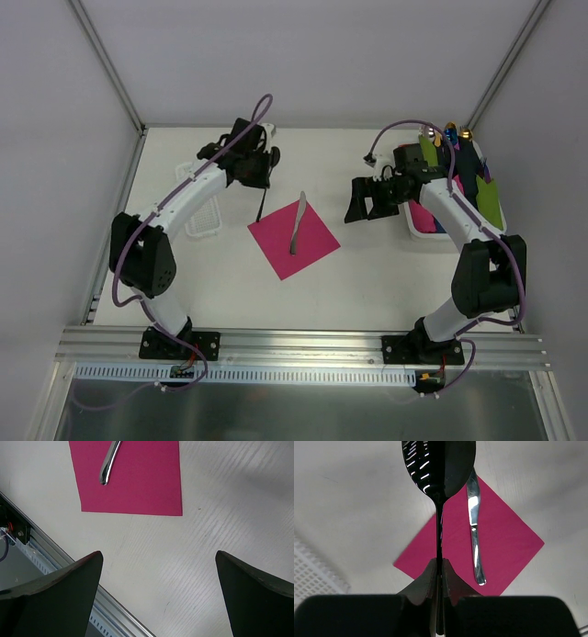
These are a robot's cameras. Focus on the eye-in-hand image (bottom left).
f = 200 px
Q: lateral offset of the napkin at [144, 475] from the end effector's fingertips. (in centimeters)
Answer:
2.0cm to the left, more or less.
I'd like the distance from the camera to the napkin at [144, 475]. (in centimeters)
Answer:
Approximately 27.3cm.
